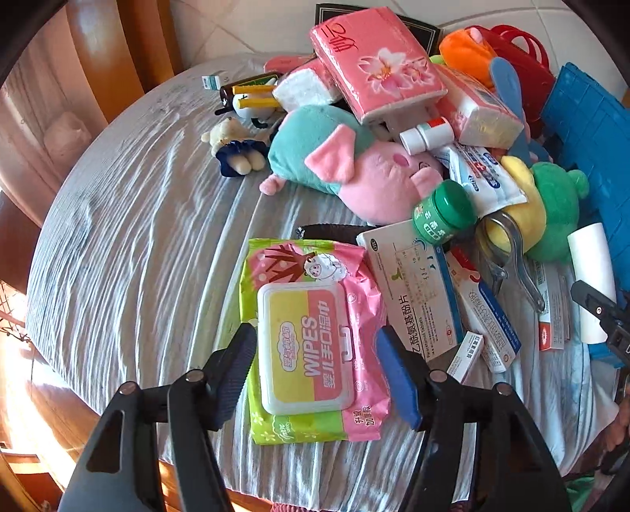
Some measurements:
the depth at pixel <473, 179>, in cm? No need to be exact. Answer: Around 17 cm.
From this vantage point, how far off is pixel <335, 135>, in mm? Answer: 189 mm from the camera.
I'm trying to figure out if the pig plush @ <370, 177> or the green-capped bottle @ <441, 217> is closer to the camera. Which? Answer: The closer one is the green-capped bottle.
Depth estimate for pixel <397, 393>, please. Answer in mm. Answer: It's roughly 78 mm from the lens.
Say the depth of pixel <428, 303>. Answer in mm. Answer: It's roughly 180 mm from the lens.
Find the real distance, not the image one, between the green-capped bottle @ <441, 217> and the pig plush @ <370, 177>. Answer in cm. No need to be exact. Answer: It's about 7 cm.
